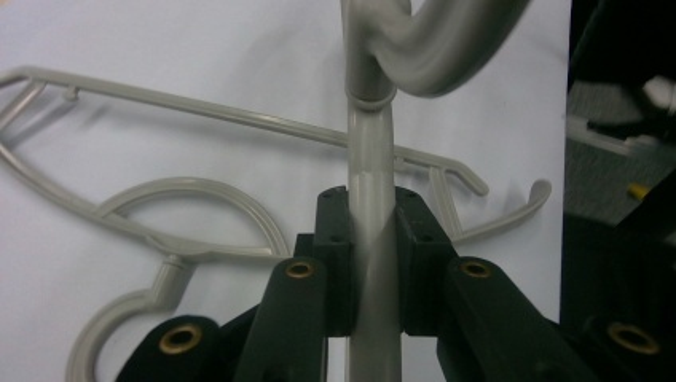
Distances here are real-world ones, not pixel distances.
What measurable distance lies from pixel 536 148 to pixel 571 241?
72mm

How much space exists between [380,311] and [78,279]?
196mm

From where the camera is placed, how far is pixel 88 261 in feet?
0.661

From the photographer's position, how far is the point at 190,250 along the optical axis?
206mm

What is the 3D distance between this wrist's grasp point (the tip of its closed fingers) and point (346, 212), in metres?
0.022

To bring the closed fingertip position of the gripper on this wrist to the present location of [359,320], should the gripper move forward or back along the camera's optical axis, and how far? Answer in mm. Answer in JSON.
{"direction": "back", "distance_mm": 30}

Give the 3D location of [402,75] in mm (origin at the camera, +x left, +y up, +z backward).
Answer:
(-13, 23, -70)

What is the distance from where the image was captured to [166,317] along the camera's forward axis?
0.624 ft

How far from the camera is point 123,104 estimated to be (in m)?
0.261

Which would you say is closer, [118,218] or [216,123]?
[118,218]

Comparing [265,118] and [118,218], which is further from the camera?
[265,118]

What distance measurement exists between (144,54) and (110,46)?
0.031 meters

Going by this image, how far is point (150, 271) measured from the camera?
0.201m

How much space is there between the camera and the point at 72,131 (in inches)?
9.68

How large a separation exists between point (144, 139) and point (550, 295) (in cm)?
28.8

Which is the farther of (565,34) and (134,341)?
(565,34)

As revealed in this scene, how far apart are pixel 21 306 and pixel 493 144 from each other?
316 millimetres

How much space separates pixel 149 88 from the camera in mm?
270

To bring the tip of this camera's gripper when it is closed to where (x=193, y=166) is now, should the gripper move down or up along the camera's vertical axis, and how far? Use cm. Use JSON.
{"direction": "up", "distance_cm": 2.4}

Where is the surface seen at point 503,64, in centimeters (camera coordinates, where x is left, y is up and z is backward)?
(-14.7, 11.3, -30.7)

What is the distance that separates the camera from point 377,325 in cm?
8.2

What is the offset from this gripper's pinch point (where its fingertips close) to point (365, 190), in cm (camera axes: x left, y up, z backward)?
(0.2, 0.8, 1.8)

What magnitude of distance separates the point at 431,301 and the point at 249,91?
241mm

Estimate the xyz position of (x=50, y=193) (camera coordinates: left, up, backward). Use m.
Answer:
(0.184, -0.002, -0.220)

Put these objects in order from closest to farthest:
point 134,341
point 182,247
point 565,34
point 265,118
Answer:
point 134,341 < point 182,247 < point 265,118 < point 565,34

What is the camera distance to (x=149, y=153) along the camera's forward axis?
0.240 meters

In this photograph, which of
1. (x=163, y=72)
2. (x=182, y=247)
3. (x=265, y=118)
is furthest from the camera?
(x=163, y=72)
